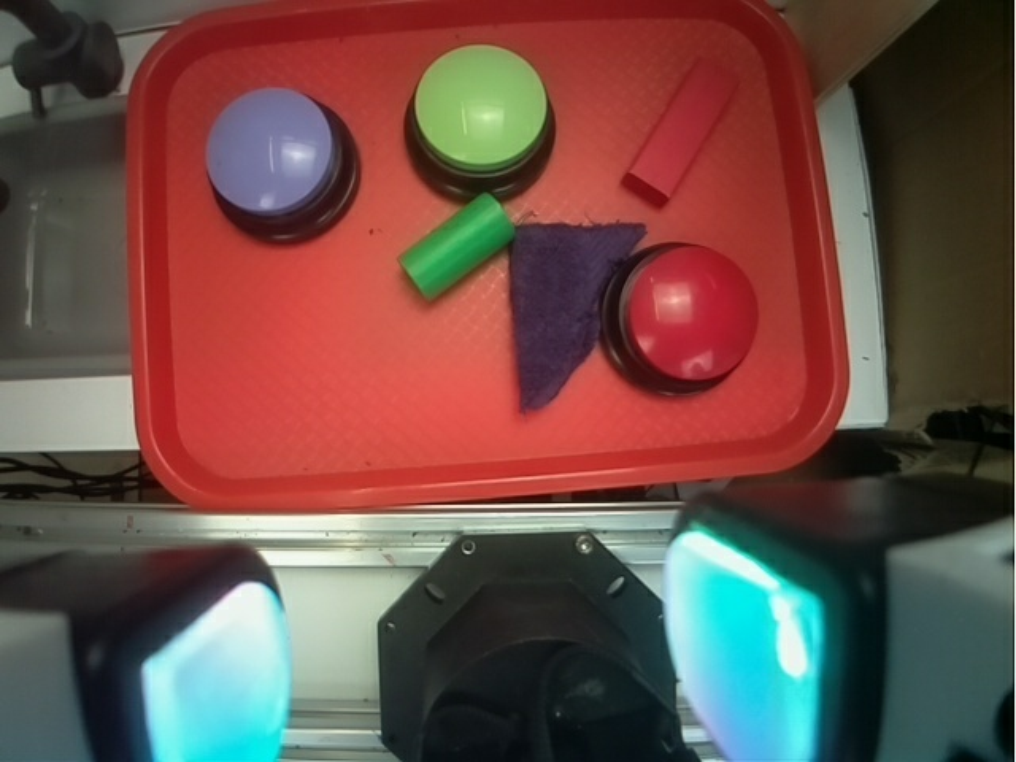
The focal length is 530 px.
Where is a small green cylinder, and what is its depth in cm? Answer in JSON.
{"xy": [454, 245], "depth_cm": 27.6}
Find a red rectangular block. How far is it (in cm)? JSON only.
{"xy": [678, 134], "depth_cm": 29.6}
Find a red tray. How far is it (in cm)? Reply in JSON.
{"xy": [316, 431], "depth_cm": 29.7}
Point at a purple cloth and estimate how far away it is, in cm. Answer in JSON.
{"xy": [558, 302], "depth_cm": 28.5}
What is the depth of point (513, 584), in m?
0.254
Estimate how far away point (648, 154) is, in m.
0.295
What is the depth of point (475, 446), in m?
0.299
